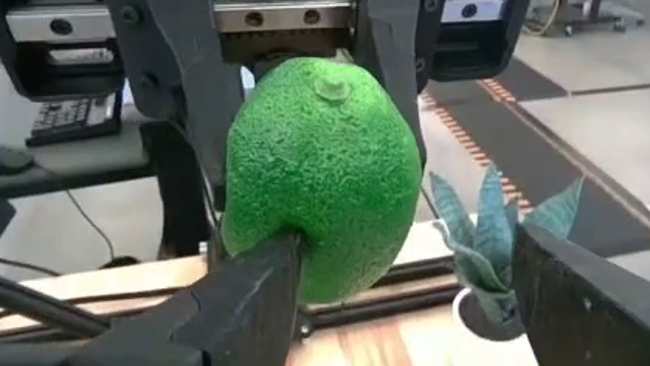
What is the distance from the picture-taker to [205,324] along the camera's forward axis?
0.216ft

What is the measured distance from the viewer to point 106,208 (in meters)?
2.257

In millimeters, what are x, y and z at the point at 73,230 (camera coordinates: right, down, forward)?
(-1008, 188, 2099)

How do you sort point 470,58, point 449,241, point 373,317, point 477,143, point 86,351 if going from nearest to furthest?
1. point 86,351
2. point 470,58
3. point 449,241
4. point 373,317
5. point 477,143

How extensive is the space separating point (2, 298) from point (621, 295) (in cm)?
61.6

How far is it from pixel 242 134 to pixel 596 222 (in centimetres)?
244.4

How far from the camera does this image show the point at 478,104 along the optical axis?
10.639ft

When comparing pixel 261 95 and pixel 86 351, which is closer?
pixel 86 351

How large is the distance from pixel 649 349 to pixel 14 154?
1144 millimetres

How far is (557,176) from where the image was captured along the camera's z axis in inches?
98.64

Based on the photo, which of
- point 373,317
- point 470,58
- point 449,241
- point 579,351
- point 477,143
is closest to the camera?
point 579,351

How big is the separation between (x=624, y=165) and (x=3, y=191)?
2.745m

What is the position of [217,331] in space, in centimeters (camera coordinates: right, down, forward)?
(-1.3, 1.8, 6.4)

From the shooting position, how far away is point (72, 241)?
80.39 inches

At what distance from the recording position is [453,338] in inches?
23.67

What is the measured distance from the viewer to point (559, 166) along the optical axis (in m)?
2.573

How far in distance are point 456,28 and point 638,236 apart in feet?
7.678

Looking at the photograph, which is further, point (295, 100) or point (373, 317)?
point (373, 317)

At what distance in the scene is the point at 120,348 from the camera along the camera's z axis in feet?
0.194

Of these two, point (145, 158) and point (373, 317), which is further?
point (145, 158)

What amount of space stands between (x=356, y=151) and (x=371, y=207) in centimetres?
1.2

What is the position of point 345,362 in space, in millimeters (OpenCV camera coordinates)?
(25, 217, 619)

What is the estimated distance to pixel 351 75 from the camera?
10.5 centimetres
